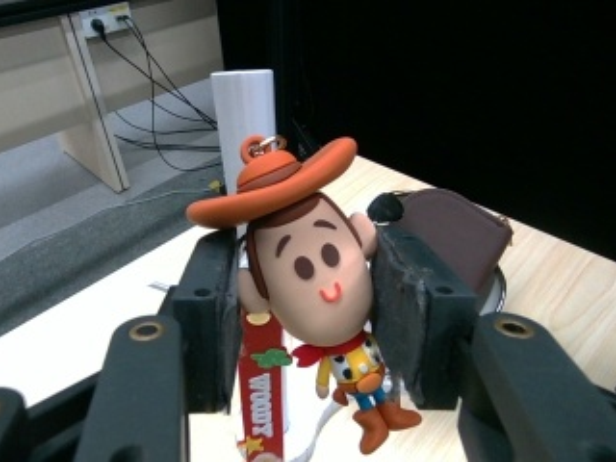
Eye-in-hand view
Distance of point <310, 72> from the lens, in m? Round it.
=> Relative to the camera, point <310, 72> sits at a depth of 1.3 m.
What's the camera depth reading for point <43, 199>, in m? Round it.
=> Relative to the camera, point <43, 199> sits at a depth of 1.6 m.
How far does the camera sit from point <170, 112>, in m? Round it.
=> Along the camera's viewing axis, point <170, 112> is 2.0 m out.
Quick one: depth of point <33, 283>, in m? Round it.
=> From where the picture was taken, point <33, 283> is about 1.2 m away.
What's the distance from my viewpoint to point <76, 203>, in m? Round it.
=> Point <76, 203> sits 1.6 m from the camera.
What is the distance between the post near <243, 106> and point <170, 112>, measured point to point, in m? Round it.
=> The 3D distance between the post near <243, 106> and point <170, 112> comes to 2.1 m.
